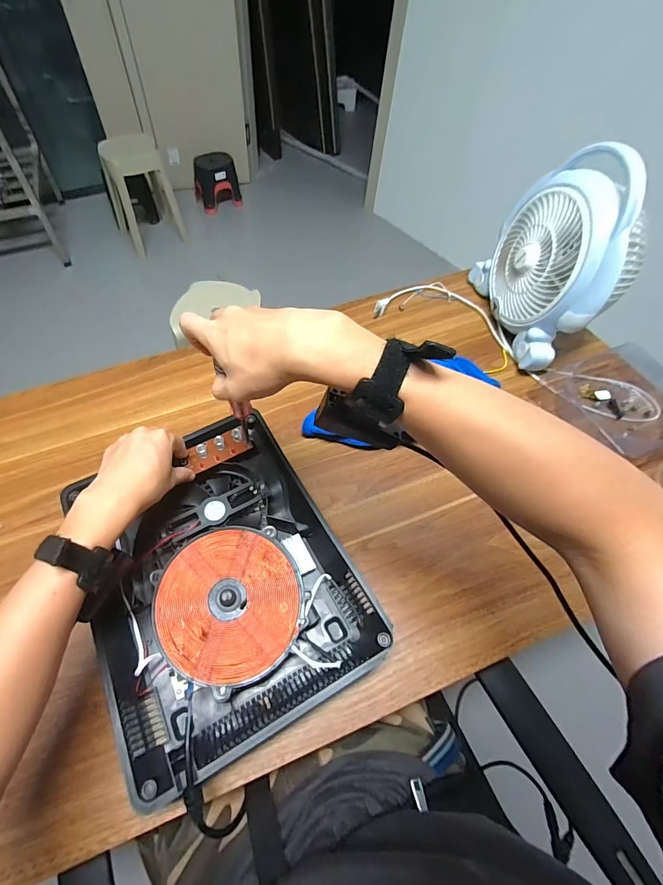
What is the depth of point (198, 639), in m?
0.415
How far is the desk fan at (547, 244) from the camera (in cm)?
59.9
